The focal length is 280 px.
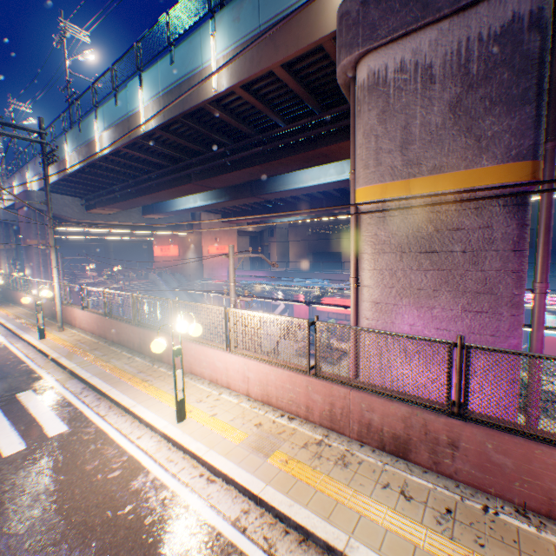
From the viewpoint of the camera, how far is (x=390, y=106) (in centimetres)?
589

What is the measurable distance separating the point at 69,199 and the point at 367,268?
2921 cm

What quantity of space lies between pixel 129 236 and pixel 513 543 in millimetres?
50246

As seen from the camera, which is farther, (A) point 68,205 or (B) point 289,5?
(A) point 68,205

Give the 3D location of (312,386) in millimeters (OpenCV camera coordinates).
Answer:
(717, 2260, 5809)

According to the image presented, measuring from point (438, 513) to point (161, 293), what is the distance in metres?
35.6

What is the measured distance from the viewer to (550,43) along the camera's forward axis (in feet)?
16.5

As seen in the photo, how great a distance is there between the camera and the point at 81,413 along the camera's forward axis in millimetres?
6859

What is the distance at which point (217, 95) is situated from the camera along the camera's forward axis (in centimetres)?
1007

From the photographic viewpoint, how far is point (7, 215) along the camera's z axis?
32.3 meters

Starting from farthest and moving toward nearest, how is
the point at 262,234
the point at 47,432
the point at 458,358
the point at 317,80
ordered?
the point at 262,234 > the point at 317,80 > the point at 47,432 > the point at 458,358

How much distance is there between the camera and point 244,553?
360 centimetres

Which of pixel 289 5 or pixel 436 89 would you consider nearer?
pixel 436 89

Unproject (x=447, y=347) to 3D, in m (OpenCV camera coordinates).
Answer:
(2.58, 1.06, 4.23)

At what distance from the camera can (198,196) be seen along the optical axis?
81.4ft

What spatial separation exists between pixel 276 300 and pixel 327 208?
45.8 feet

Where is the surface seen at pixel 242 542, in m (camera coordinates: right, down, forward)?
(-0.47, 3.56, 3.74)

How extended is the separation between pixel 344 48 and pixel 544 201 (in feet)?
17.3

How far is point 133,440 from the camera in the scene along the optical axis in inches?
230

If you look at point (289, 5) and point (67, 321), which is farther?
point (67, 321)

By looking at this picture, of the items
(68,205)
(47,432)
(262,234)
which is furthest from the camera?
(262,234)

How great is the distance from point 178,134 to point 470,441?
15647mm

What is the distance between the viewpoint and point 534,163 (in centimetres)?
472
